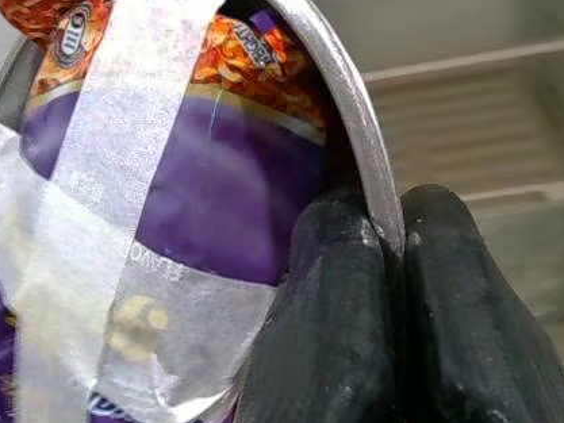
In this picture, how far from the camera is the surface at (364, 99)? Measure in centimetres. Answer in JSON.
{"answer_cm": 8.3}
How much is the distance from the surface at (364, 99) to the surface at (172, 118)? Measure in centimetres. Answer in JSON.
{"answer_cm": 4.1}
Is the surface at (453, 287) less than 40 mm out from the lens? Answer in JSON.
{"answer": false}
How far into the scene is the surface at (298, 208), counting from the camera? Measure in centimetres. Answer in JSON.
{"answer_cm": 10.7}
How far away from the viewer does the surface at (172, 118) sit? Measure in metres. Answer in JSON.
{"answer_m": 0.106}
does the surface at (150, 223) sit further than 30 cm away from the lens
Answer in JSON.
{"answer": false}
